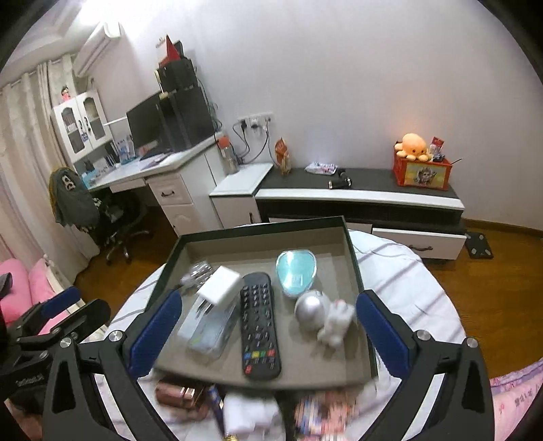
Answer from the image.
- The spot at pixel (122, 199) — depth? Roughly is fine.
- ~1.55 metres
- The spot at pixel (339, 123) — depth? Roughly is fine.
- ~1.06 metres
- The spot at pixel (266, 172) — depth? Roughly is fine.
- ~1.30 metres
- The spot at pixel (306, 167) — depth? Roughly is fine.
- ~1.28 metres
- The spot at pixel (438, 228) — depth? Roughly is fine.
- ~0.81 metres
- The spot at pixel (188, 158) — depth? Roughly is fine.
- ~1.05 metres
